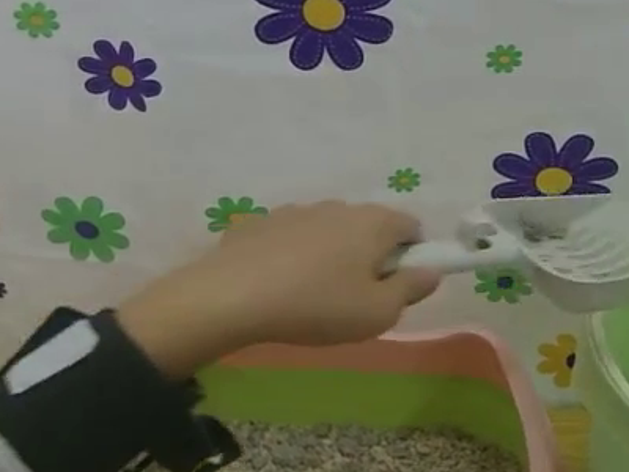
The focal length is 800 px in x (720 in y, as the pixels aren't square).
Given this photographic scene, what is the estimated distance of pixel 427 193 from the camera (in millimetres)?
647

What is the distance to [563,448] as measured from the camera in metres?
0.58

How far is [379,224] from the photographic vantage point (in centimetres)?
35.9

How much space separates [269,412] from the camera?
0.74 meters

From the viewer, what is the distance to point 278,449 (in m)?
0.72

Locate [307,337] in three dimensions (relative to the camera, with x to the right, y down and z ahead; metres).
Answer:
(-0.002, 0.044, 0.321)

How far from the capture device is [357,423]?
729mm

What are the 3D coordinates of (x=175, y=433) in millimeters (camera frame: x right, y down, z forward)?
(-54, 87, 339)

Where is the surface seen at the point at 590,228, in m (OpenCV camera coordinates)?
(0.176, -0.005, 0.493)

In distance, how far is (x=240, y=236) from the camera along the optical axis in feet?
1.11

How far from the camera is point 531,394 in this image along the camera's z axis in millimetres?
561

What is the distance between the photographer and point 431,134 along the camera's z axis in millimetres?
609
